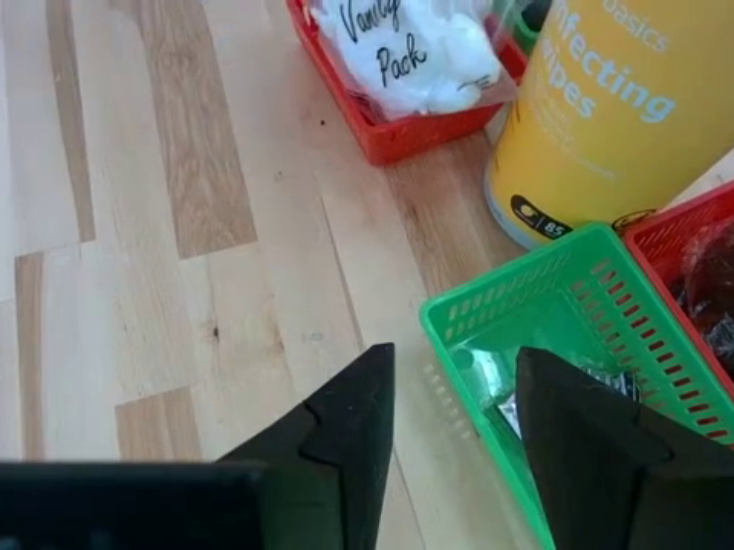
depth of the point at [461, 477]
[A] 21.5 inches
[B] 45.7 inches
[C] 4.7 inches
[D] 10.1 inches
D
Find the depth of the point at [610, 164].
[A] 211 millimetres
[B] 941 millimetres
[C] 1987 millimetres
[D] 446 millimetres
A
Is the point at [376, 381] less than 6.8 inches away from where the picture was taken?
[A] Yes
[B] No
A
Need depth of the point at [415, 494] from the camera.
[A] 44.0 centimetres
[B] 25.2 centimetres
B
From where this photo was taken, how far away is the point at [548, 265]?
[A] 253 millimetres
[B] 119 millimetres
A
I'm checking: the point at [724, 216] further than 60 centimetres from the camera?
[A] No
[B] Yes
A
